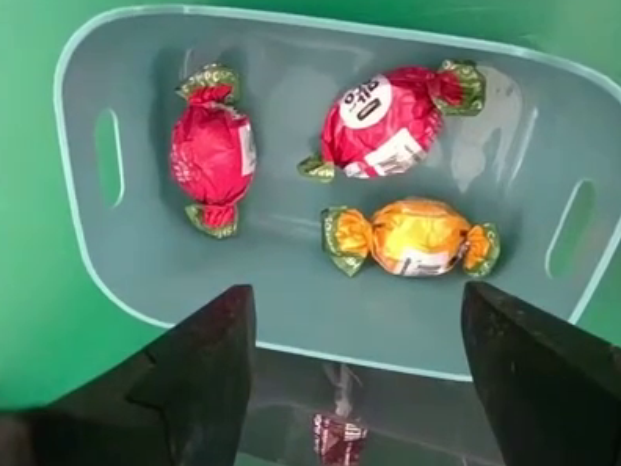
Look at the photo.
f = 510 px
Along the viewing direction, how far away is point (93, 190) in meters?
Approximately 0.161 meters.
Depth-wise, point (115, 63) or point (55, 443): which comes first?
Point (55, 443) is closer.
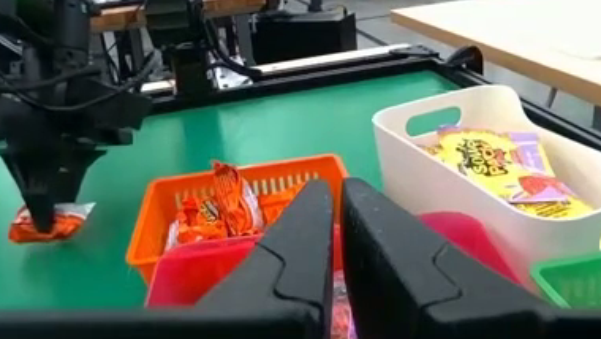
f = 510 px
Along the viewing direction, how far away is point (261, 119) in meters?
Approximately 0.669 meters.
Depth-wise, point (570, 37) or point (470, 99): which comes first?
Point (470, 99) is closer.
